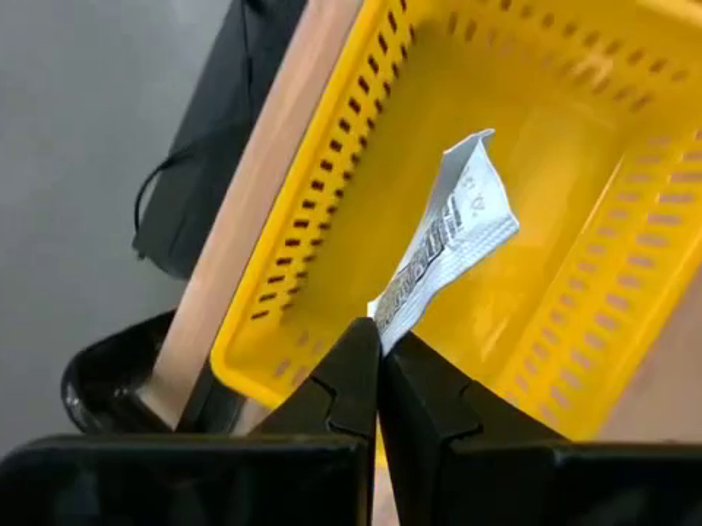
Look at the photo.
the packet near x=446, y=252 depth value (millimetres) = 82
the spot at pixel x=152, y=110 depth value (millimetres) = 879
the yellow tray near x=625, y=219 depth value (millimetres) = 163
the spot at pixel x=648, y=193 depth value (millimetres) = 157
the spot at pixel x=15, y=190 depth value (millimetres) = 941
